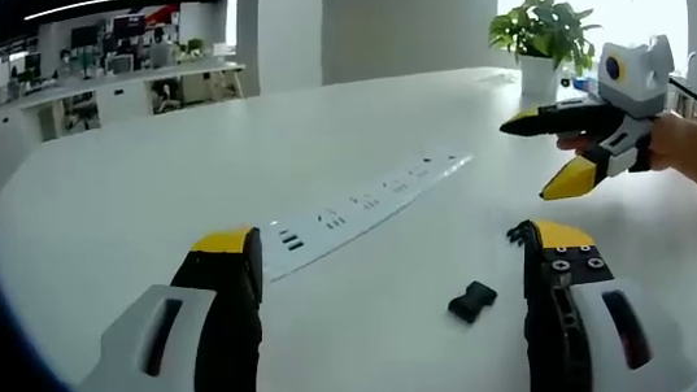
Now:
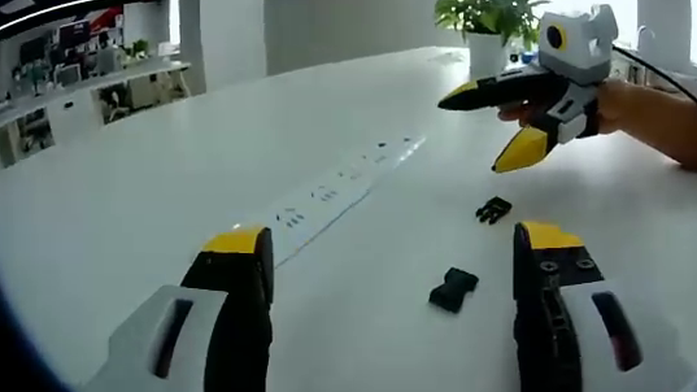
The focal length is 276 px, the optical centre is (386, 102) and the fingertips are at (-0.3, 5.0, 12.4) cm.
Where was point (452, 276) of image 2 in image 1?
[473, 288]
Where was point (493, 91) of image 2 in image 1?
[553, 119]
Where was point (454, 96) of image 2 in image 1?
[515, 121]
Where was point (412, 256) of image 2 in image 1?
[438, 267]
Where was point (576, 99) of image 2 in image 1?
[630, 132]
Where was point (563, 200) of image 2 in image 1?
[606, 231]
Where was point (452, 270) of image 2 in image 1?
[474, 283]
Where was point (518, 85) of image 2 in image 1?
[577, 114]
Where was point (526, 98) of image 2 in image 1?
[583, 128]
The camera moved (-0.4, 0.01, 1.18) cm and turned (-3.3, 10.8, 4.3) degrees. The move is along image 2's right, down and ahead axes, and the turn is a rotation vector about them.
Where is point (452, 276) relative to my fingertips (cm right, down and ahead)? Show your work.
In image 1: (473, 288)
Lens distortion: too large to triangulate
Depth by eye ~ 13.8 cm
Right of the camera ~ 3.9 cm
Down from the camera ~ 10.4 cm
Offset = (right, down, depth) - fingertips = (3.9, 10.4, 13.8) - (-0.3, 5.0, 12.4) = (4.2, 5.4, 1.4) cm
Between the fingers? no
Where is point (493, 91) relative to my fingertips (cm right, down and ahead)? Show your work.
In image 1: (553, 119)
Lens distortion: too large to triangulate
Depth by eye ~ 28.2 cm
Right of the camera ~ 11.6 cm
Down from the camera ~ -1.2 cm
Offset = (right, down, depth) - fingertips = (11.6, -1.2, 28.2) - (-0.3, 5.0, 12.4) = (11.9, -6.2, 15.8) cm
Between the fingers? no
